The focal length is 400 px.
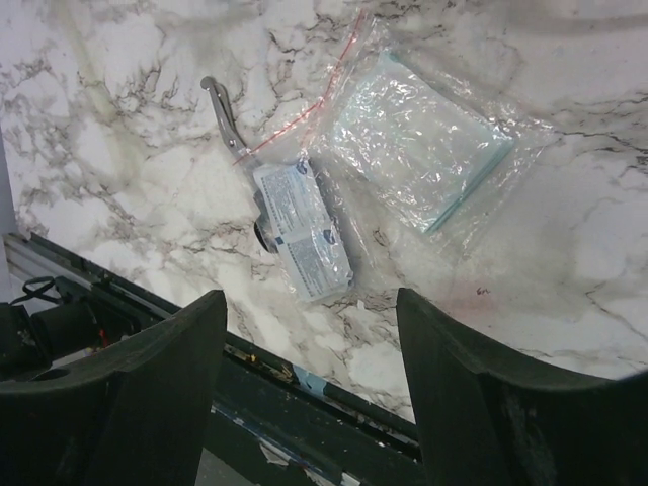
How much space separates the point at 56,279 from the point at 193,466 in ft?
1.832

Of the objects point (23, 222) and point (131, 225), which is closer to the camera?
point (131, 225)

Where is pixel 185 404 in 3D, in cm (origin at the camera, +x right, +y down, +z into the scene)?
(-3.7, 4.2, 10.4)

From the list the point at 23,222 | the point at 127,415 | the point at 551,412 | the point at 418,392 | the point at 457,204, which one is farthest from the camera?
the point at 23,222

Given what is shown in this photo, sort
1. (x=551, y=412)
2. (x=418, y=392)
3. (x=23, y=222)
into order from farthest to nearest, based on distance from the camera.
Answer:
(x=23, y=222) > (x=418, y=392) > (x=551, y=412)

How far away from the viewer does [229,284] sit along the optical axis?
0.351 m

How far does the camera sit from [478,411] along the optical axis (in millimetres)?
68

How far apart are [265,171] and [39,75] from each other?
0.388m

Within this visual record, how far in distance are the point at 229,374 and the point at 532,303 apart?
281mm

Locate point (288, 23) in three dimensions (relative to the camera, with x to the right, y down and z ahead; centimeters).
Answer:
(-2.5, -14.6, 26.0)

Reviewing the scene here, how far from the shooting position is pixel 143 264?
427mm

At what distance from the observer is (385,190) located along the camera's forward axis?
242 millimetres

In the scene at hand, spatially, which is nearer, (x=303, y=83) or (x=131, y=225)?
(x=303, y=83)

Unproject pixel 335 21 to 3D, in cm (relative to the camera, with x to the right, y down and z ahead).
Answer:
(0.6, -13.7, 24.1)

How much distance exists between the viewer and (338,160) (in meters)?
0.255

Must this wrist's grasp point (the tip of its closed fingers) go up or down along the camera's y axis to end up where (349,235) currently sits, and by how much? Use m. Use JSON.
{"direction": "up", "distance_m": 0.026}

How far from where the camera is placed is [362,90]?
0.237 metres

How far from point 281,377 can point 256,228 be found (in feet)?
0.455

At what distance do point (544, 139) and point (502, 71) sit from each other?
1.56 inches

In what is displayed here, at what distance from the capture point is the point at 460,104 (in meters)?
0.210

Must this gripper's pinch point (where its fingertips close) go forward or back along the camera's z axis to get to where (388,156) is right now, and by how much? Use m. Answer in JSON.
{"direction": "forward", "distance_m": 0.085}

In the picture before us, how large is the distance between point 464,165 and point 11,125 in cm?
62.9

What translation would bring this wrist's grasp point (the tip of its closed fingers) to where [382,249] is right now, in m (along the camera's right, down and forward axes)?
(0.042, -0.017, 0.107)

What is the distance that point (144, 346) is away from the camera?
0.092 meters

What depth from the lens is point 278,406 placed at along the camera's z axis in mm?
349

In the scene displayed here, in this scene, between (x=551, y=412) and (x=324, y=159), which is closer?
(x=551, y=412)

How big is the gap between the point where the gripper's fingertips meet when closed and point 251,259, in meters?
0.187
